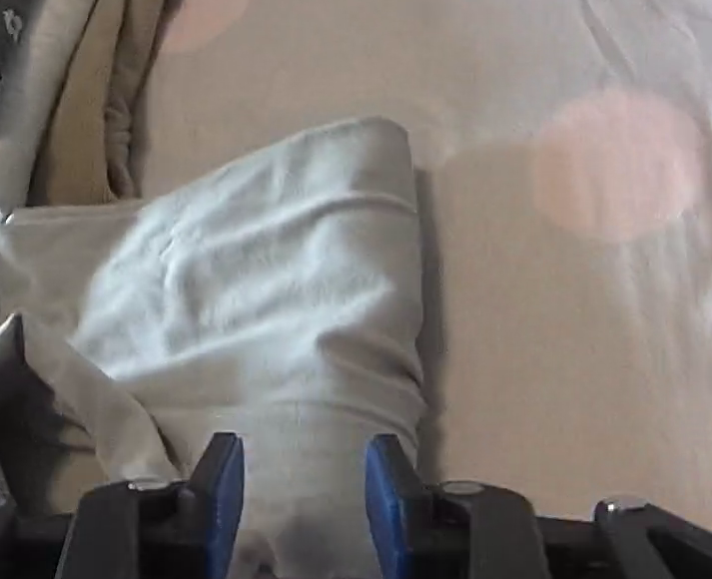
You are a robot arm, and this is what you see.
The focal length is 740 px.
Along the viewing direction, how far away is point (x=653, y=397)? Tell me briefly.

Somewhere near 22.2 centimetres.

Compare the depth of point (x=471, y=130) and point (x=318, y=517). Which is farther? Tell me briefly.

Point (x=471, y=130) is further away.

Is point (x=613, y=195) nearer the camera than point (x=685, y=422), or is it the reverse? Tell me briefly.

Pretty sure it's point (x=685, y=422).

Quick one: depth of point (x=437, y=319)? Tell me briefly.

I'd say 26.9 centimetres.

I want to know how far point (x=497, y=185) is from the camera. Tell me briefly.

Around 28.8 centimetres.

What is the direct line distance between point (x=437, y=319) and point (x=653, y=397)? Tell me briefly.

Best guess: 8.3 centimetres.

